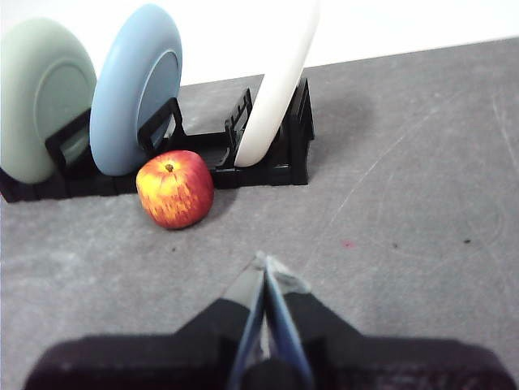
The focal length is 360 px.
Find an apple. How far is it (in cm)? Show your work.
Pixel: (175, 188)
Edges: (161, 154), (191, 224)
Span in pixels = √((191 - 161)² + (224 - 154)²) = 76 px
Real span ≈ 7.5 cm
Distance from the camera = focal length × real span / span in pixels = 360 × 7.5 / 76 = 35.5 cm
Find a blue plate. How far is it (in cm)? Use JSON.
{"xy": [139, 79], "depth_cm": 35.3}
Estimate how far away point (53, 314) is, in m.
0.30
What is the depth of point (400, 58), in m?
0.67
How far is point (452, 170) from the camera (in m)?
0.36
